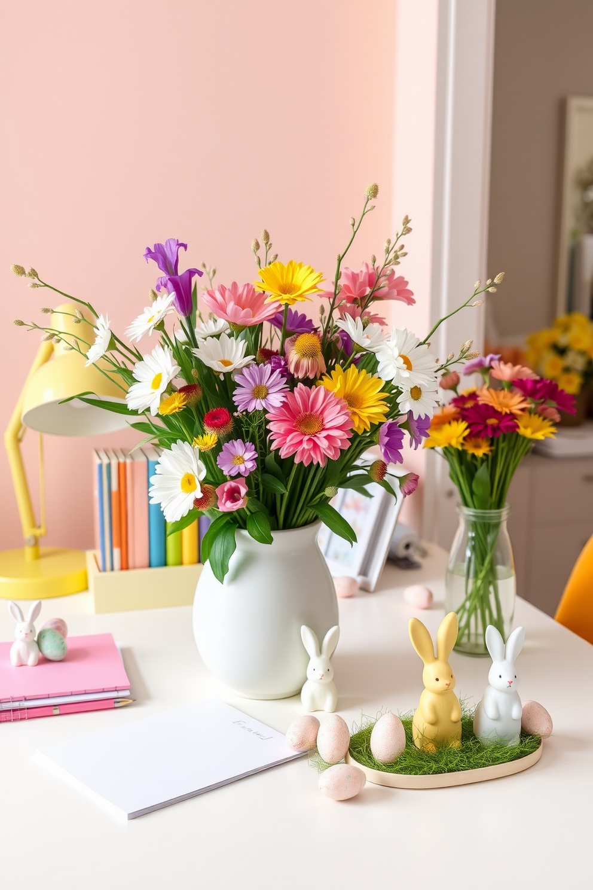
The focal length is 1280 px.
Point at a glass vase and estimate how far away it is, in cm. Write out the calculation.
Position in the image: (480, 576)
Endpoints: (476, 655), (483, 511)
Size in pixels = sqrt((483 - 476)^2 + (655 - 511)^2) = 144 px
True size ≈ 17.0 cm
Depth = focal length * true size / size in pixels = 1280 * 17.0 / 144 = 151.1 cm
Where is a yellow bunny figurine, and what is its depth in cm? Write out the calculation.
Position in the image: (437, 687)
Endpoints: (436, 749), (445, 616)
Size in pixels = sqrt((445 - 436)^2 + (749 - 616)^2) = 133 px
True size ≈ 12.9 cm
Depth = focal length * true size / size in pixels = 1280 * 12.9 / 133 = 124.2 cm
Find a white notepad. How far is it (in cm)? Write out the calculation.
Position in the image: (169, 756)
Endpoints: (41, 760), (284, 738)
Size in pixels = sqrt((284 - 41)^2 + (760 - 738)^2) = 244 px
True size ≈ 23.9 cm
Depth = focal length * true size / size in pixels = 1280 * 23.9 / 244 = 125.4 cm
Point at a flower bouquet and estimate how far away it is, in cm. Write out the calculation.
Position in the image: (485, 482)
Endpoints: (470, 653), (499, 357)
Size in pixels = sqrt((499 - 470)^2 + (653 - 357)^2) = 297 px
True size ≈ 34.9 cm
Depth = focal length * true size / size in pixels = 1280 * 34.9 / 297 = 150.4 cm
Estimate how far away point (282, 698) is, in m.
1.379
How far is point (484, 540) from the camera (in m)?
1.517
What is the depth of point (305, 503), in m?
1.329
